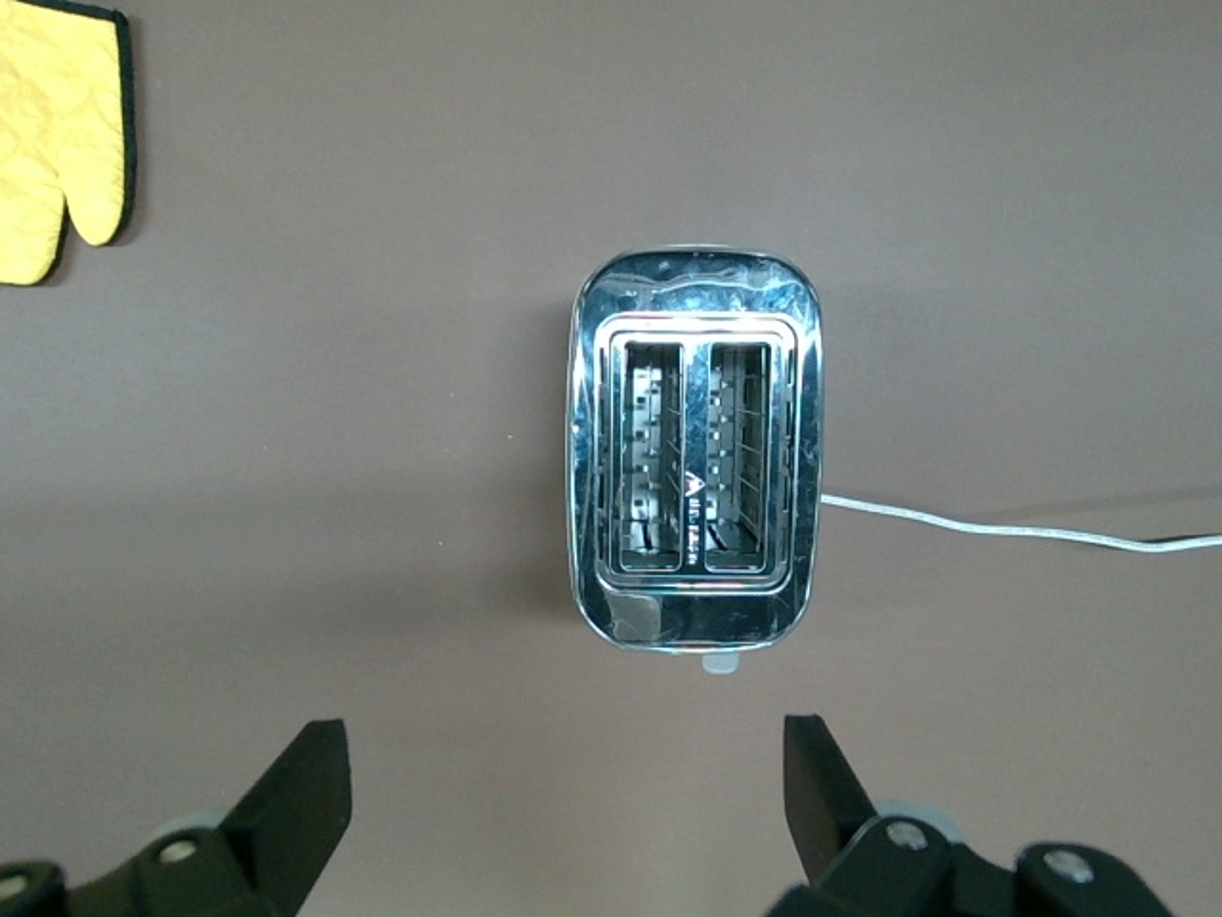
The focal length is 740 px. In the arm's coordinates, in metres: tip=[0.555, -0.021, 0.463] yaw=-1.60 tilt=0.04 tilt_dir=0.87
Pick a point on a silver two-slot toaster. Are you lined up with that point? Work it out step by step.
Silver two-slot toaster: pixel (694, 348)
Where the gripper would land: (607, 514)
Offset right in the image ≈ 0.053 m
Offset up in the image ≈ 0.100 m
Image right, in the arm's axes = (cos(yaw), sin(yaw)) = (cos(-1.60), sin(-1.60)) = (-0.029, -1.000)
Image up, in the arm's axes = (-sin(yaw), cos(yaw)) = (1.000, -0.029)
Move = offset right * image right + offset up * image up = 0.053 * (-0.029, -1.000) + 0.100 * (1.000, -0.029) = (0.098, -0.056) m
Goal = tip + move = (0.555, -0.021) + (0.098, -0.056) = (0.653, -0.077) m
Length of the move = sqrt(0.098^2 + (-0.056)^2) = 0.113 m
Lined up (within 0.02 m)? 0.113 >= 0.02, so no
